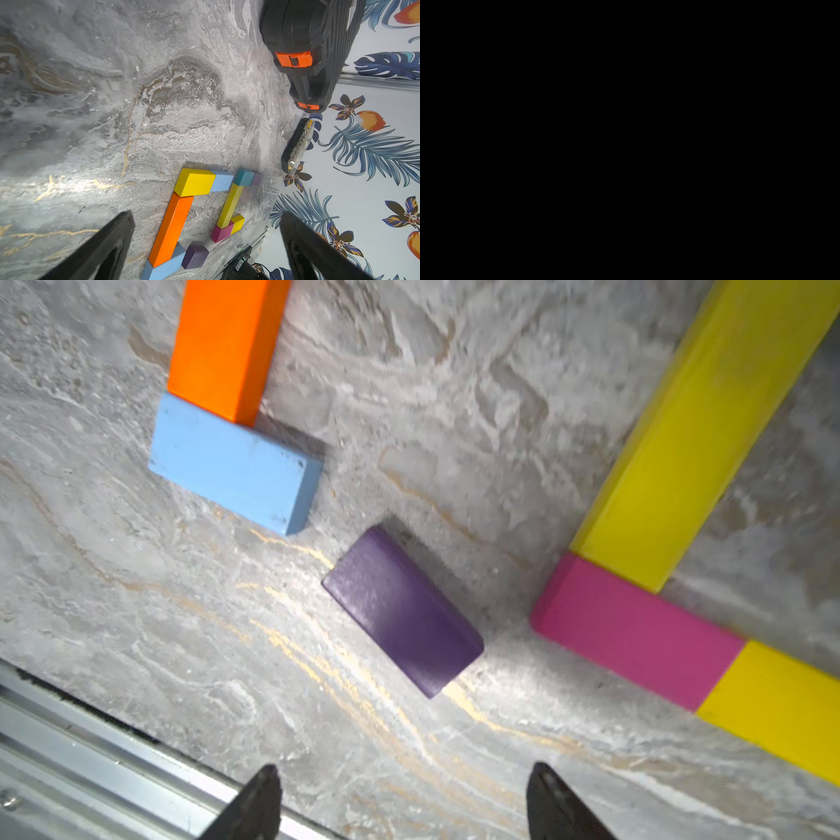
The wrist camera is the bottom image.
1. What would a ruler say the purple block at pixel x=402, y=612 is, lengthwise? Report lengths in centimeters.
about 5.9 centimeters
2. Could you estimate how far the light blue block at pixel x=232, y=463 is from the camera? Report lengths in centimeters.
about 13.2 centimeters
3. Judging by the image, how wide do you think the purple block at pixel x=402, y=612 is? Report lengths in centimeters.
about 3.0 centimeters
